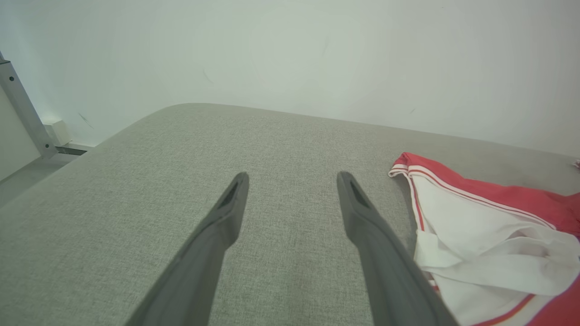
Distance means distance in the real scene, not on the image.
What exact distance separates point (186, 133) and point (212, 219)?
0.316 meters

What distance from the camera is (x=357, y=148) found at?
1.133 feet

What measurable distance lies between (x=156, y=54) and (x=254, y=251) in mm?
655

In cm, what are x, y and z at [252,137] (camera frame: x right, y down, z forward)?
(-5.9, -5.7, 35.0)

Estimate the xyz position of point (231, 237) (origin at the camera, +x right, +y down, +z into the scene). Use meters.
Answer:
(-0.023, 0.026, 0.087)

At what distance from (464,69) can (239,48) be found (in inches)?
22.94

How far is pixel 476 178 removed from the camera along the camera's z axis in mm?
305

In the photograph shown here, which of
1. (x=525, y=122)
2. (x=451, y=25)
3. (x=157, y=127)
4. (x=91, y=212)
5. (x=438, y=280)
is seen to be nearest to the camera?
(x=438, y=280)

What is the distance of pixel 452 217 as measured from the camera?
22.5cm

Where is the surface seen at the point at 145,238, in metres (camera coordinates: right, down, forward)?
(-0.134, 0.061, 0.199)

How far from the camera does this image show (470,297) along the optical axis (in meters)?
0.166

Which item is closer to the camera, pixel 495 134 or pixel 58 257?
pixel 58 257

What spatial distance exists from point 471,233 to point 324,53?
51.5 centimetres

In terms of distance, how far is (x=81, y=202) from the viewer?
0.228 m

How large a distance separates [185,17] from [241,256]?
62.2cm

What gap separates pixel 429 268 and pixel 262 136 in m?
0.276

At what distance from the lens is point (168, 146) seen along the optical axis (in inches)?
12.51

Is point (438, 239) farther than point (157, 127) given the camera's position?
No

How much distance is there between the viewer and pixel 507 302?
0.533 feet

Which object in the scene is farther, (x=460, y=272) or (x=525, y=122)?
(x=525, y=122)

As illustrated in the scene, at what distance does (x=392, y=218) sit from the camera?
0.232 metres

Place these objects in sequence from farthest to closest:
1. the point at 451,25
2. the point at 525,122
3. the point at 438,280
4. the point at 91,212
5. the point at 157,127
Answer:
the point at 525,122
the point at 451,25
the point at 157,127
the point at 91,212
the point at 438,280

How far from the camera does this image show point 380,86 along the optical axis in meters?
0.587
